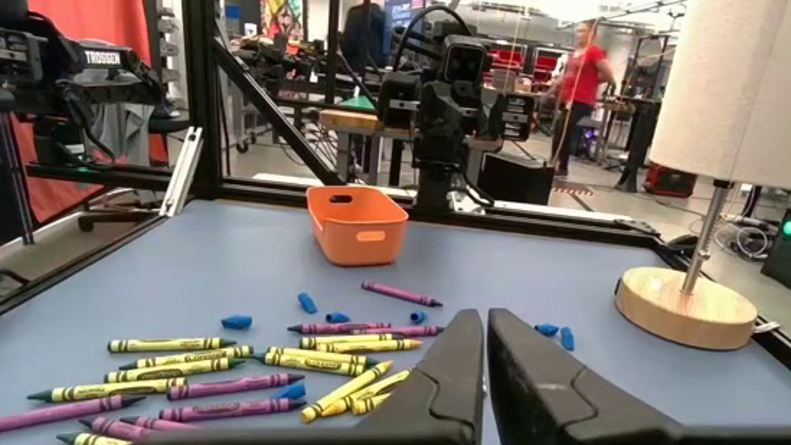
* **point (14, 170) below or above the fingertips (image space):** above
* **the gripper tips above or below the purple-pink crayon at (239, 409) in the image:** above
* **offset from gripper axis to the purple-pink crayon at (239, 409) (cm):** left by 14; down by 15
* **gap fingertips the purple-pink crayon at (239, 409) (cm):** 26
